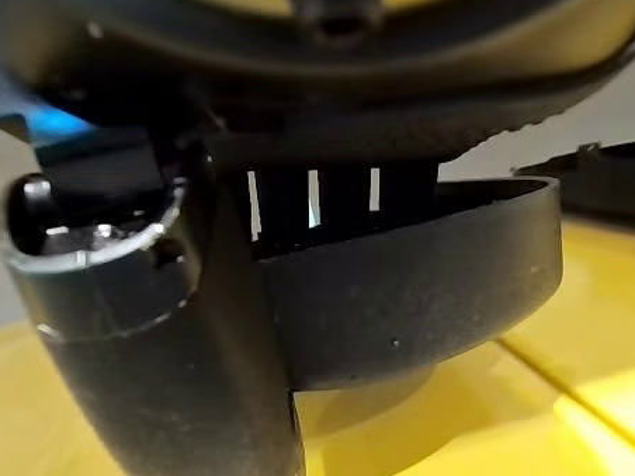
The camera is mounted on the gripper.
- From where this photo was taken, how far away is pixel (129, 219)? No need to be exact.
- approximately 2 inches
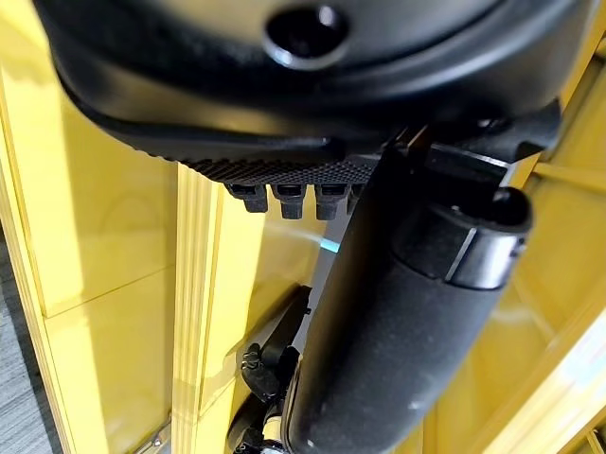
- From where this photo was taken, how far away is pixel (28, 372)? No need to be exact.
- approximately 28 inches
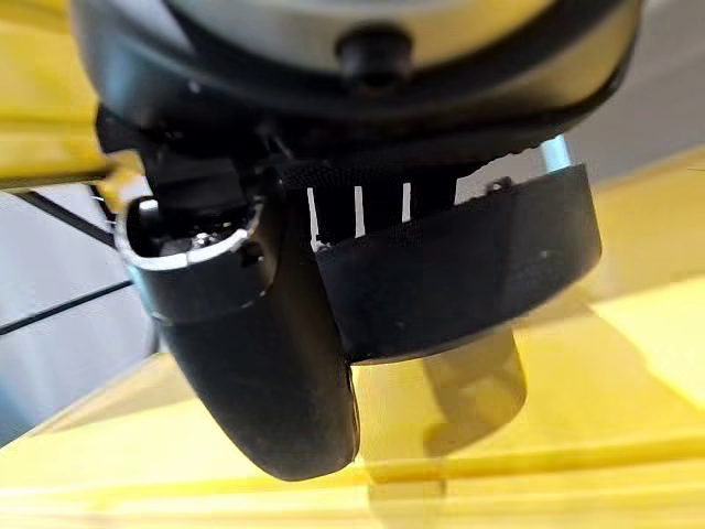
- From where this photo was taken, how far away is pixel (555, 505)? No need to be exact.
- approximately 4 inches
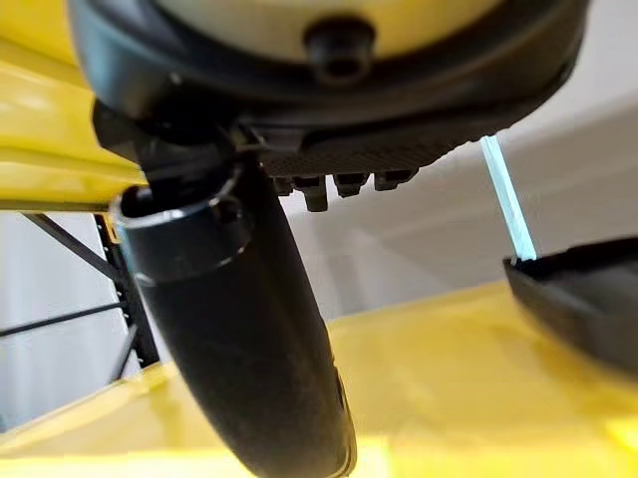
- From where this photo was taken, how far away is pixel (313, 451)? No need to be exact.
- approximately 3 inches
